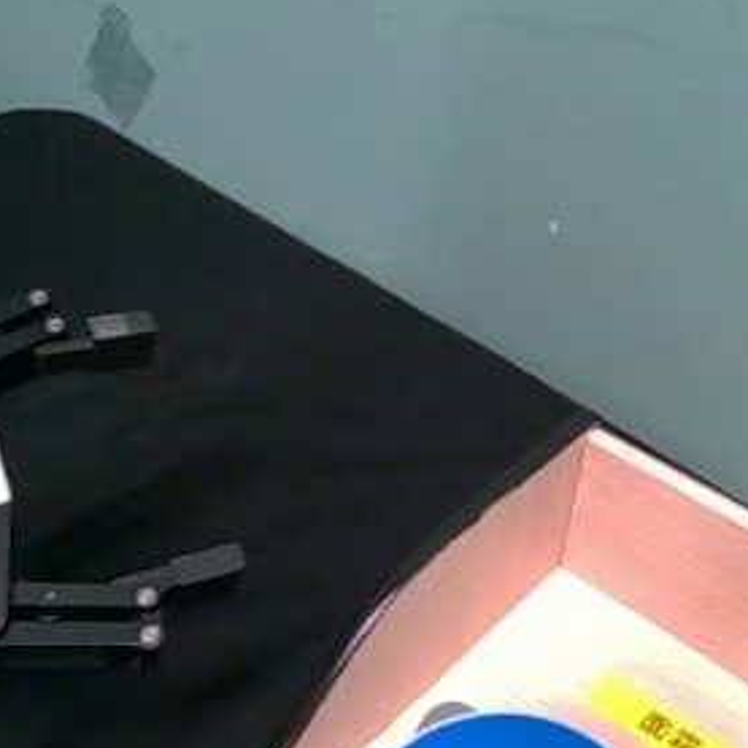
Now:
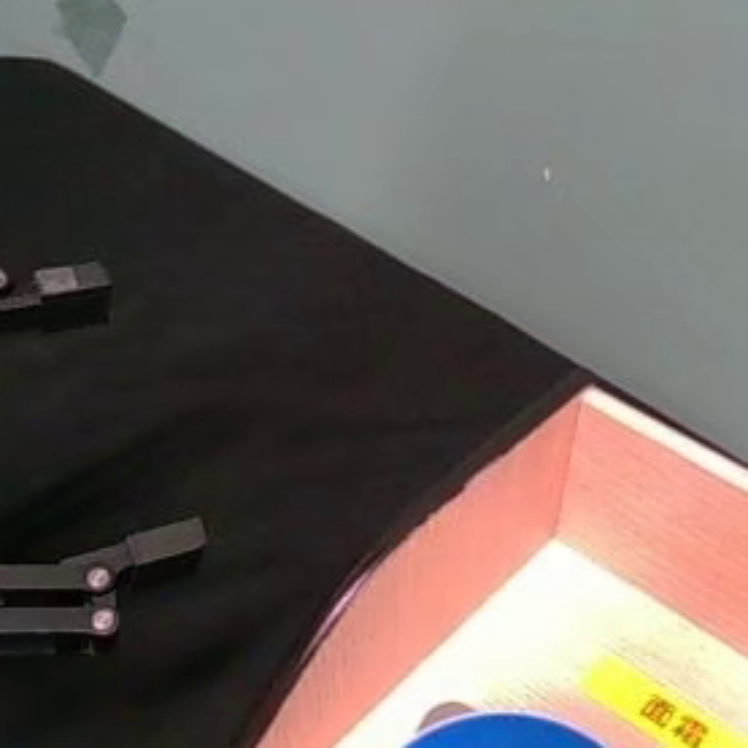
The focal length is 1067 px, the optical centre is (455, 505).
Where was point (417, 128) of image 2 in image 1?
[432, 183]
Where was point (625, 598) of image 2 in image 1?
[626, 622]
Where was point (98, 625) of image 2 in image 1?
[146, 639]
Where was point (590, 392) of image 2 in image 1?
[594, 432]
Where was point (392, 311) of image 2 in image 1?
[407, 354]
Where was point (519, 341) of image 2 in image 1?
[527, 384]
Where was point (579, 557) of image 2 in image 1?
[584, 584]
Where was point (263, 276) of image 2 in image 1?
[284, 320]
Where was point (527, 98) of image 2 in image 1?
[537, 158]
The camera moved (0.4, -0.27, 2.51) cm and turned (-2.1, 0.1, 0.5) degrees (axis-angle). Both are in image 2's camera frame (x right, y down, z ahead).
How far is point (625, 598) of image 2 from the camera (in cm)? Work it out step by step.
Match in image 1: (626, 622)
Lens distortion: small
Without the rotation = (626, 622) rotated by (2.1, -0.1, -0.5) degrees = (624, 581)
Disparity in y = 581 - 598 = -17 px
Pixels from centre = 581 - 505 = 76 px
Depth = (focal length * move down - pixels from centre * move ahead) / disparity = (1067 * (-0.27) - 76 * 2.51) / (-17) = (-288.09 - 190.76) / (-17) = -478.85 / (-17) = 28.2 cm
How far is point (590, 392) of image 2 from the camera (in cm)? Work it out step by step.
Match in image 1: (594, 432)
Lens distortion: small
Without the rotation = (594, 432) rotated by (2.1, -0.1, -0.5) degrees = (592, 391)
Disparity in x = 592 - 590 = 2 px, too small to triangulate
Estimated depth: about 26.7 cm
